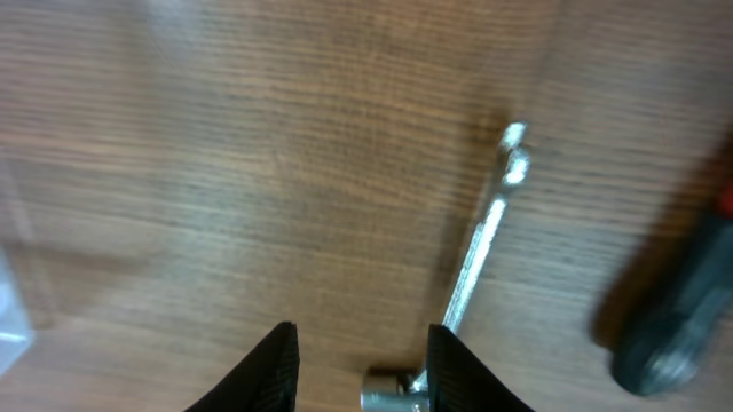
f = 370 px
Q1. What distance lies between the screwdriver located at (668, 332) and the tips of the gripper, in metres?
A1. 0.106 m.

